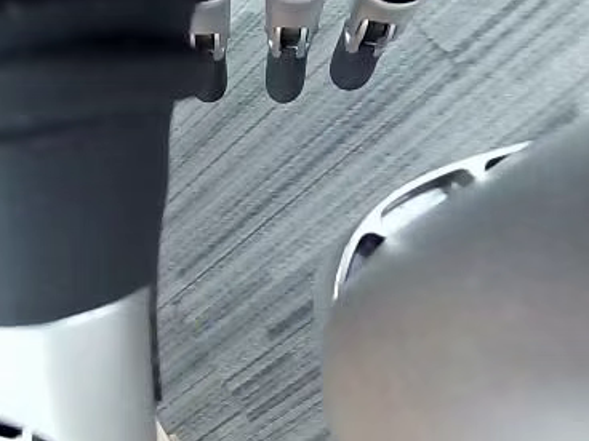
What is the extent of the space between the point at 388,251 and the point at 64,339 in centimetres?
9.1

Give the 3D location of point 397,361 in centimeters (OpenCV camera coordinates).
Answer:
(2.0, 2.9, 10.4)

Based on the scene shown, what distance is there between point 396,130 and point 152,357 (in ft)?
1.974

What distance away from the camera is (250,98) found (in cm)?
67.8

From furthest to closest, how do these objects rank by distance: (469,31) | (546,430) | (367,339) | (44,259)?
(469,31) > (367,339) > (546,430) > (44,259)

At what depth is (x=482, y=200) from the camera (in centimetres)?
10.5

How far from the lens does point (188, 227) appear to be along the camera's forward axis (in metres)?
0.687

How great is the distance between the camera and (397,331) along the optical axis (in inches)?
4.18

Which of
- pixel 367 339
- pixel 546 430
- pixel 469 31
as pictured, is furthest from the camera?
pixel 469 31

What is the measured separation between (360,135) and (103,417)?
61.1cm

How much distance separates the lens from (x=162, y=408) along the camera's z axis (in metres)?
0.675

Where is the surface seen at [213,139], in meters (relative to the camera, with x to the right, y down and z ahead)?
(-0.117, -0.117, 0.687)

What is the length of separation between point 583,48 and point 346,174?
286mm

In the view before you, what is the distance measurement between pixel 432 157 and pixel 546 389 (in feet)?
1.845

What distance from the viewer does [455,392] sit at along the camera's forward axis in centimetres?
9.1

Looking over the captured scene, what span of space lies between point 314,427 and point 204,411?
0.151 metres

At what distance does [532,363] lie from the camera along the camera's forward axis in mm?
82

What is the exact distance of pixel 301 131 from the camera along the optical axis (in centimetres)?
65.7

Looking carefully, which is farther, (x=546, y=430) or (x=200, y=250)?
(x=200, y=250)

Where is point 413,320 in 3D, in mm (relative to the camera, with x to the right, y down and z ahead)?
(23, 20, 104)

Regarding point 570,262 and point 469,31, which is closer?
point 570,262

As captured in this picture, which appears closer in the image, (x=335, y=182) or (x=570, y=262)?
(x=570, y=262)

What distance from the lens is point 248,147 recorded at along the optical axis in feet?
2.210
